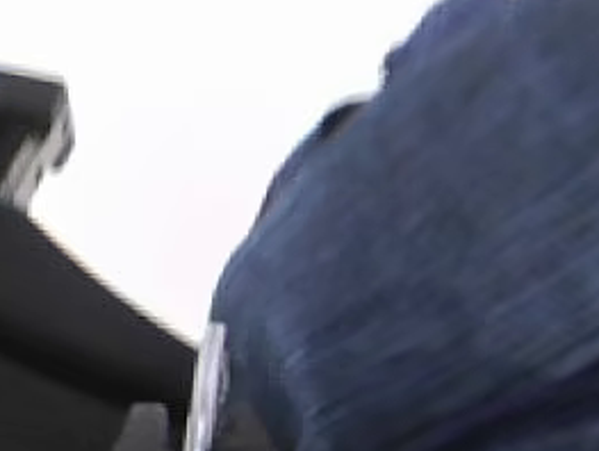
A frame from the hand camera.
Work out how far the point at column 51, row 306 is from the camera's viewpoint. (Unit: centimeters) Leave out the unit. 17.8
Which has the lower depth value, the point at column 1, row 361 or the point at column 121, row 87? point at column 1, row 361
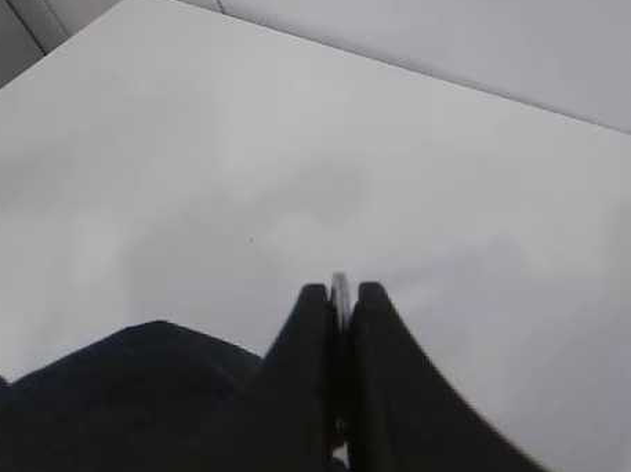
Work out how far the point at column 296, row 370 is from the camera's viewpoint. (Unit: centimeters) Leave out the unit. 8.9
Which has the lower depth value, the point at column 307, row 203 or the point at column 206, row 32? point at column 307, row 203
